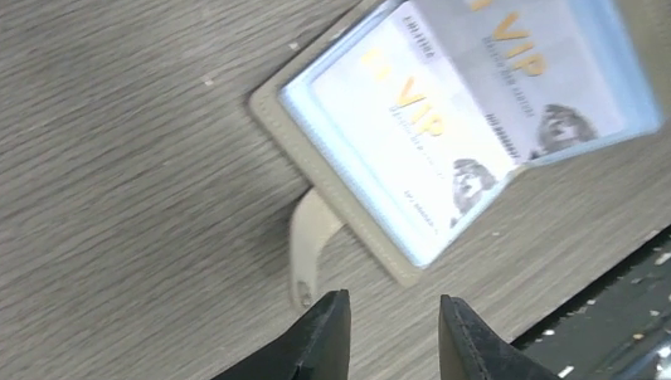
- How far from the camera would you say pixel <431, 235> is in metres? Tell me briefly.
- Maybe 0.230 m.
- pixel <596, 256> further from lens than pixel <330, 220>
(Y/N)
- Y.
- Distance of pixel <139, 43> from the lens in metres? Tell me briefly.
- Somewhere near 0.196 m.
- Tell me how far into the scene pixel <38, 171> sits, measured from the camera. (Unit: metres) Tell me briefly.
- Looks like 0.192 m.
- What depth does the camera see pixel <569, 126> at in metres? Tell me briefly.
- About 0.216 m from the camera.
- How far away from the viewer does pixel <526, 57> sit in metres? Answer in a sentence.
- It's 0.207 m away.
